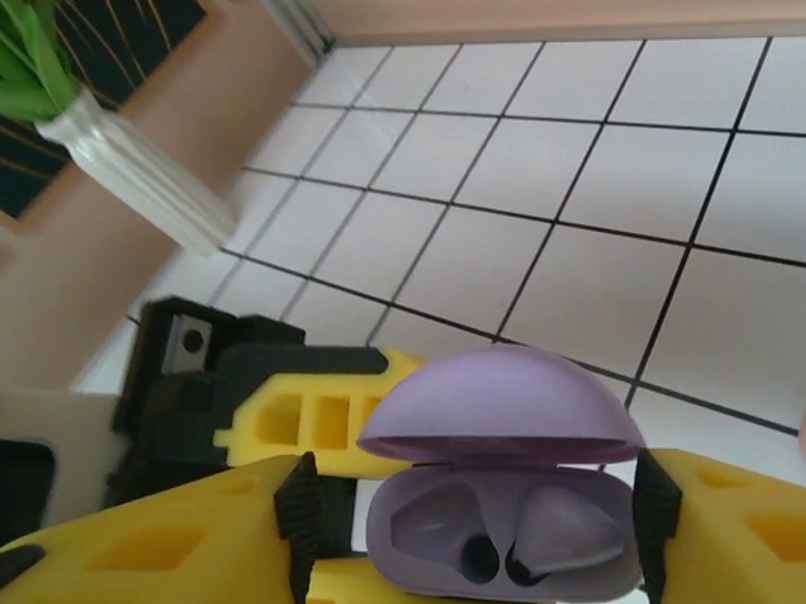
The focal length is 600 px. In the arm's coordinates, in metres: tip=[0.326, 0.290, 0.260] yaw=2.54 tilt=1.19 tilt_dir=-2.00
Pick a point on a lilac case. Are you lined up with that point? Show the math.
Lilac case: pixel (494, 416)
Spot straight below the gripper: (498, 503)
Error right in the picture ≈ 0.006 m
Error up in the picture ≈ 0.007 m
Picture right, in the arm's axes = (cos(yaw), sin(yaw)) = (cos(2.54), sin(2.54)) = (-0.824, 0.566)
Picture up, in the arm's axes = (-sin(yaw), cos(yaw)) = (-0.566, -0.824)
Move = error right × picture right + error up × picture up = 0.006 × (-0.824, 0.566) + 0.007 × (-0.566, -0.824) = (-0.009, -0.002) m
Goal = tip + move = (0.326, 0.290) + (-0.009, -0.002) = (0.317, 0.288) m
Distance to move = √((-0.009)² + (-0.002)²) = 0.009 m
Lined up (within 0.02 m)? 0.009 < 0.02, so yes
